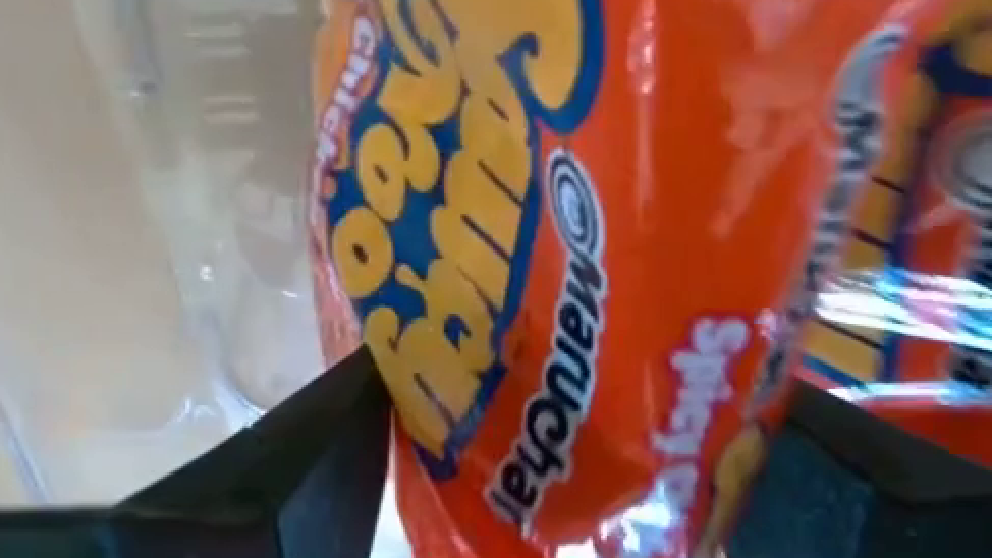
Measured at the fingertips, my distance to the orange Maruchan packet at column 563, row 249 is 4.5 cm.
